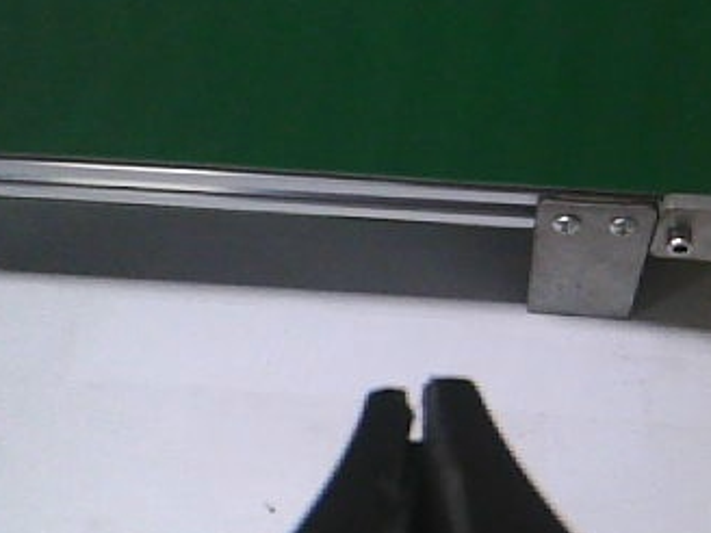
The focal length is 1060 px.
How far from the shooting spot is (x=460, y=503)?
0.292 feet

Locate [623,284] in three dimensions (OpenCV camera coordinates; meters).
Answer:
(0.081, 0.006, 0.317)

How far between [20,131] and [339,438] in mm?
131

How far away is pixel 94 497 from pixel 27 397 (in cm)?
4.1

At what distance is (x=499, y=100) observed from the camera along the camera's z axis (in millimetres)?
301

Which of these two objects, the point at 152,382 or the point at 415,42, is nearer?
the point at 415,42

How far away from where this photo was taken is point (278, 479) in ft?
1.074

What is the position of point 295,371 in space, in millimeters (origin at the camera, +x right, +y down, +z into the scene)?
(-19, 33, 343)

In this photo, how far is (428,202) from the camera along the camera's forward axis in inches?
11.53

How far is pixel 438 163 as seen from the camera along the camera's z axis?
0.958 ft

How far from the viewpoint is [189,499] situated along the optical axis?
0.328 meters

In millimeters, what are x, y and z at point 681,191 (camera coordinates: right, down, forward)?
(88, -20, 280)

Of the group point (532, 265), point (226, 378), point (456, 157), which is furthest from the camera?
point (226, 378)

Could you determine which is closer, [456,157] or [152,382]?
[456,157]

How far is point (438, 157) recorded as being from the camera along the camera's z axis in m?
0.293

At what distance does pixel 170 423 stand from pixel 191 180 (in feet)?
0.270

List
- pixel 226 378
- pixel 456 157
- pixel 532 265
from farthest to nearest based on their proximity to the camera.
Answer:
pixel 226 378 > pixel 532 265 > pixel 456 157

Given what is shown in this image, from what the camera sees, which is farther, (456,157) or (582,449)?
(582,449)

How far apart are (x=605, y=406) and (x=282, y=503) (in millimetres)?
102

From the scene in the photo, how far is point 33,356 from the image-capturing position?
354mm

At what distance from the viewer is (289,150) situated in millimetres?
299

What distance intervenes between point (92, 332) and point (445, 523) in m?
0.284

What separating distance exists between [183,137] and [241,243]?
0.220 ft
